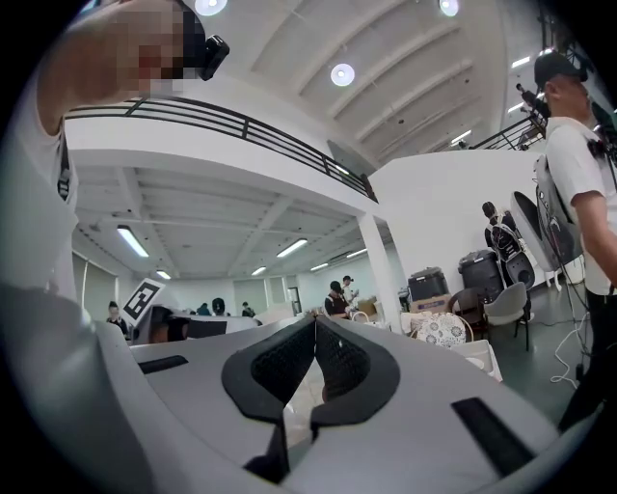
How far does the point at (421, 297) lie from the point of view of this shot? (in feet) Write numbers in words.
six feet
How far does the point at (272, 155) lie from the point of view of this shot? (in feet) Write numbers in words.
five feet
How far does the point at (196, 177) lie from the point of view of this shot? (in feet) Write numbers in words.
four feet
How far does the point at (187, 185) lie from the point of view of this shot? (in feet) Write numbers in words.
four feet
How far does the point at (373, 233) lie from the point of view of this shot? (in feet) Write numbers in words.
eight feet
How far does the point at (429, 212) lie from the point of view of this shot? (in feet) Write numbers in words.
eight feet
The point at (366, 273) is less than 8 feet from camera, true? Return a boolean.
false
